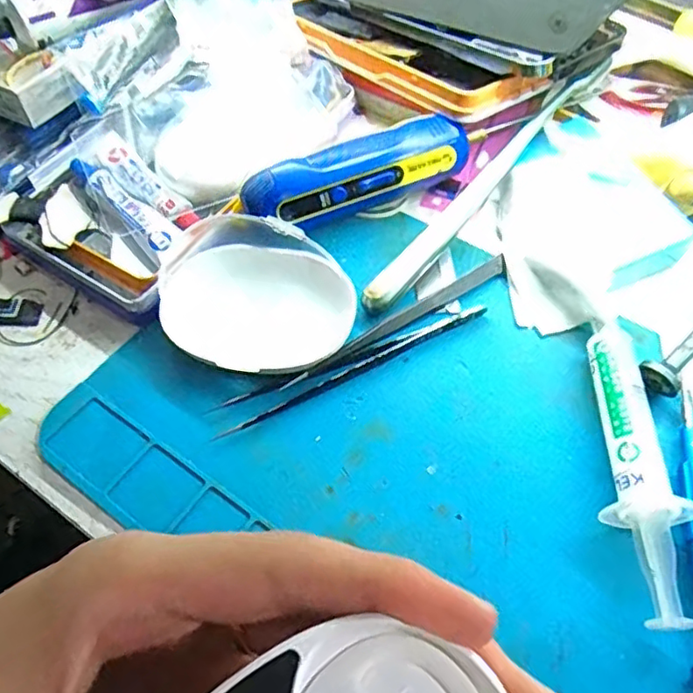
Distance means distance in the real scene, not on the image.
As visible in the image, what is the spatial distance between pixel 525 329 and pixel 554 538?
0.093 metres

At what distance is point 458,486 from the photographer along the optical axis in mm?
245

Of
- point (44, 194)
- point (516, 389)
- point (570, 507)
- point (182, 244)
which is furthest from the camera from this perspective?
point (44, 194)

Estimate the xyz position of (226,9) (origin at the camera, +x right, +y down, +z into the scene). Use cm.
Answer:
(-6.7, -18.7, 34.5)

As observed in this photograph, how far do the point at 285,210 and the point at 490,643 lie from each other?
0.213 metres

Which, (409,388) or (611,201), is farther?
(611,201)

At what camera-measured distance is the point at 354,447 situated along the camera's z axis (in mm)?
256

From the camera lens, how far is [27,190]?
0.325 metres

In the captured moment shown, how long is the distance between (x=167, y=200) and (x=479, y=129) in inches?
6.49

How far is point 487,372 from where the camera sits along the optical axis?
271mm

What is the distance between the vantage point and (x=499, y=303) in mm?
288

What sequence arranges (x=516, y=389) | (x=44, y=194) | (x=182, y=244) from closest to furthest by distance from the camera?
(x=516, y=389) → (x=182, y=244) → (x=44, y=194)

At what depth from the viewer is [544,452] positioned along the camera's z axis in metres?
0.248

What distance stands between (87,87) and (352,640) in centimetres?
31.6

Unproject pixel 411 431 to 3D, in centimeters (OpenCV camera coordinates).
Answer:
(2.7, 3.5, 25.8)

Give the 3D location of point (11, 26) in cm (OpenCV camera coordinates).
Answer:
(-18.8, -18.0, 35.0)

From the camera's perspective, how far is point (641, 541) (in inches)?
8.51

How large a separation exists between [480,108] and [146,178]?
0.173 meters

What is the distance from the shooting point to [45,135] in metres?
0.333

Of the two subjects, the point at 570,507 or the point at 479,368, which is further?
the point at 479,368

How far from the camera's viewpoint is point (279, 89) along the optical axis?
0.351m

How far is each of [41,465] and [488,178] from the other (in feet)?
0.787

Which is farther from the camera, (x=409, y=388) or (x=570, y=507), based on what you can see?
(x=409, y=388)
